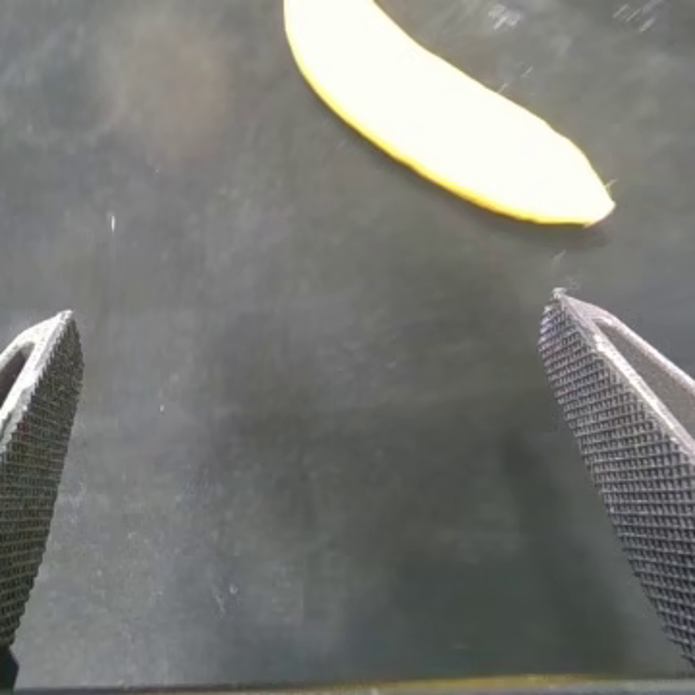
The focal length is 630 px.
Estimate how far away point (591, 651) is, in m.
0.184
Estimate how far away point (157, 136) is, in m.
0.278
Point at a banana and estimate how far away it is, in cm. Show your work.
Position in the image: (450, 128)
Edges: (407, 164), (468, 77)
Size in pixels = sqrt((468 - 407)^2 + (164 - 77)^2) = 106 px
Physical size ≈ 4.0 cm
Depth = focal length * physical size / size in pixels = 630 * 4.0 / 106 = 23.8 cm
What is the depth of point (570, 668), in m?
0.182
